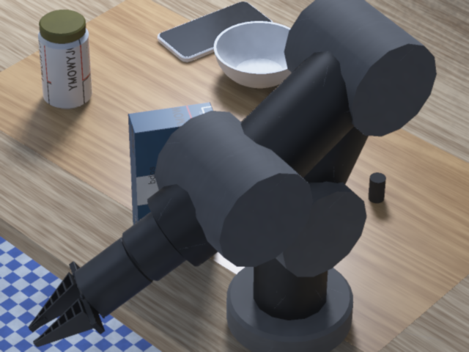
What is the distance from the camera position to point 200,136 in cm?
150.3

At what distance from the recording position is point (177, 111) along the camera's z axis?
175.9cm

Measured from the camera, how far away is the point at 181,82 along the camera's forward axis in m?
2.094

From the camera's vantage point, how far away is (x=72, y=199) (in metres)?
1.914

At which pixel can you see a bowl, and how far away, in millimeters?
(253, 53), 2129 millimeters

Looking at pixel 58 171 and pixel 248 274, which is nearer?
pixel 248 274

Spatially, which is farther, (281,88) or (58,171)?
(58,171)

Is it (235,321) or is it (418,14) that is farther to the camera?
(418,14)

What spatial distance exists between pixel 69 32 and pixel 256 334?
489 mm

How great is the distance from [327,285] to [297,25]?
30.5cm

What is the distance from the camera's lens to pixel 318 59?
1.559 m

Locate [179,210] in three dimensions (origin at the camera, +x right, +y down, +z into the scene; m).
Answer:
(-0.050, 0.031, 1.490)

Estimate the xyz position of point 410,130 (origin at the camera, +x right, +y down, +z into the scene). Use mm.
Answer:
(216, -56, 2019)

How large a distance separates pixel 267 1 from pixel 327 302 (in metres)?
0.633

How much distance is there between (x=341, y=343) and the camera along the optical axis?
5.684 ft

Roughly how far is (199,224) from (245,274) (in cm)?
28.5

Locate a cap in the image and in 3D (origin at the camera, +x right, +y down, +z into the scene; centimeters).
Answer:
(377, 188), at (16.4, 1.4, 189.5)

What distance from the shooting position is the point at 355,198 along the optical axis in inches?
63.83

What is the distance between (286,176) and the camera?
1.466m
